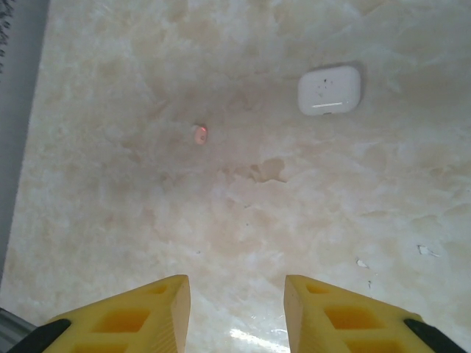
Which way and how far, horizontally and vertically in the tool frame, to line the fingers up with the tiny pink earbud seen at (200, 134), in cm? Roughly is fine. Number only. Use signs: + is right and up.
(-4, -3)

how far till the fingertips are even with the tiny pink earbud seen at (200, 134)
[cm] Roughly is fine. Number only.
28

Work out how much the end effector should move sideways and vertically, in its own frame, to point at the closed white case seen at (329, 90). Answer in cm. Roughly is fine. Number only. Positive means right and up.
(9, 3)

